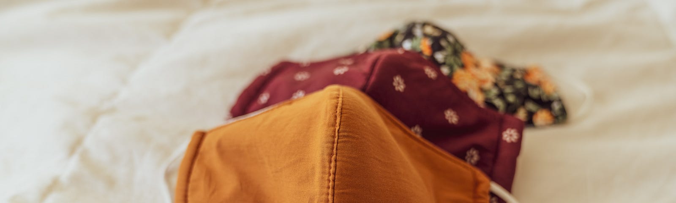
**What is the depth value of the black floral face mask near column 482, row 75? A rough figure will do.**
432 millimeters

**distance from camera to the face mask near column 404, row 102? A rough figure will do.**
352 millimeters

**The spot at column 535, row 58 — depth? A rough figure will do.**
487 millimeters

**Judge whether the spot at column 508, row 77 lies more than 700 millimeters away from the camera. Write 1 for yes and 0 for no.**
0

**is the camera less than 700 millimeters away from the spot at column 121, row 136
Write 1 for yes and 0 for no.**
1

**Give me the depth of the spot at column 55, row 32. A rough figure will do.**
467 millimeters

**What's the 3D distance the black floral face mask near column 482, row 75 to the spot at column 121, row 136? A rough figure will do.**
270 millimeters

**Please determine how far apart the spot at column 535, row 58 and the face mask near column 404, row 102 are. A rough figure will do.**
193 millimeters

